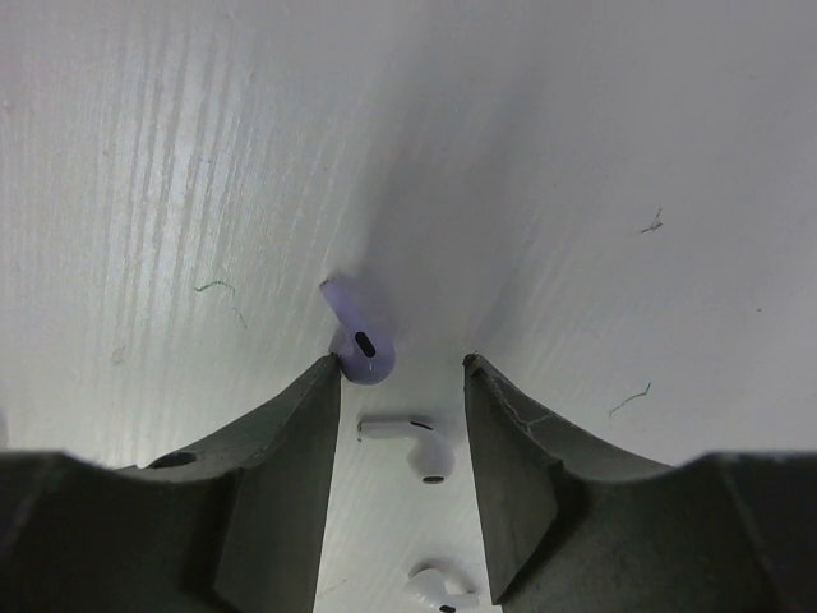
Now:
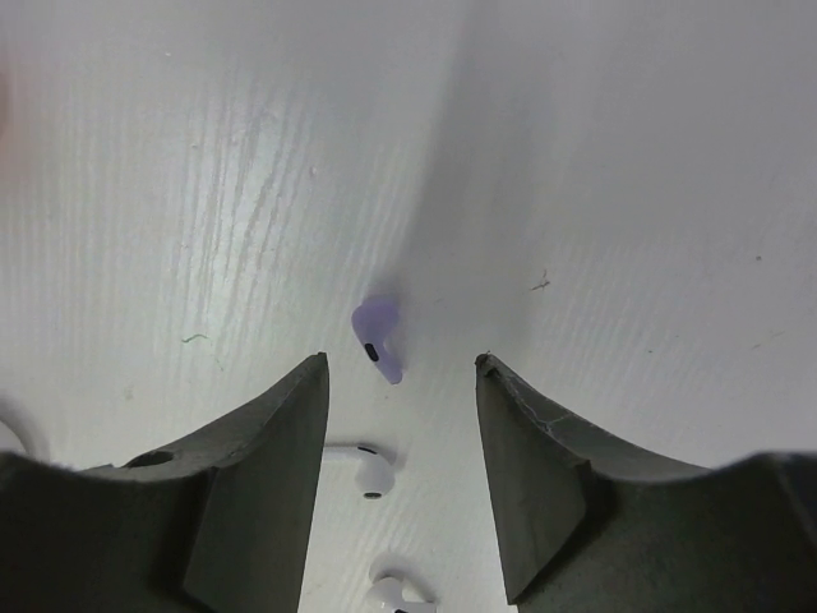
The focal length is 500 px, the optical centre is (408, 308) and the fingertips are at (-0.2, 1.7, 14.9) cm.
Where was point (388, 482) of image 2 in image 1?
[446, 461]
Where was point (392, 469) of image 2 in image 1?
[451, 446]
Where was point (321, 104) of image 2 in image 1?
out of view
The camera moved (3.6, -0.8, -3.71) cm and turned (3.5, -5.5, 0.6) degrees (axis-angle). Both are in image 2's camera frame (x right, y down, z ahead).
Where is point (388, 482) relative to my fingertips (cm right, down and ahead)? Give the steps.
Same point in image 1: (446, 461)
Lens distortion: small
With the camera's turn undone = (446, 461) rotated by (-3.5, 5.5, -0.6) degrees = (498, 497)
Parallax in x = 498 - 388 = 110 px
Pixels from centre = 498 - 408 = 90 px
Depth = (focal length * move right - pixels from centre * move ahead) / parallax = (500 * 3.6 - 90 * (-3.71)) / 110 = (1800 - (-333.9)) / 110 = 2133.9 / 110 = 19.4 cm
Right of the camera = (x - centre x) * depth / focal length = (388 - 408) * 19.4 / 500 = -0.8 cm
Down from the camera = (y - centre y) * depth / focal length = (482 - 308) * 19.4 / 500 = 6.8 cm
Offset = (right, down, depth) - fingertips = (-0.8, 6.8, 19.4) - (-0.2, 1.7, 14.9) = (-0.6, 5.1, 4.5) cm
Between the fingers? no
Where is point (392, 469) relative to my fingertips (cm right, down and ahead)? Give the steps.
Same point in image 1: (451, 446)
Lens distortion: small
With the camera's turn undone = (451, 446) rotated by (-3.5, 5.5, -0.6) degrees = (503, 481)
Parallax in x = 503 - 392 = 111 px
Pixels from centre = 503 - 408 = 95 px
Depth = (focal length * move right - pixels from centre * move ahead) / parallax = (500 * 3.6 - 95 * (-3.71)) / 111 = (1800 - (-352.45)) / 111 = 2152.45 / 111 = 19.4 cm
Right of the camera = (x - centre x) * depth / focal length = (392 - 408) * 19.4 / 500 = -0.6 cm
Down from the camera = (y - centre y) * depth / focal length = (469 - 308) * 19.4 / 500 = 6.2 cm
Offset = (right, down, depth) - fingertips = (-0.6, 6.2, 19.4) - (-0.2, 1.7, 14.9) = (-0.4, 4.5, 4.5) cm
Between the fingers? no
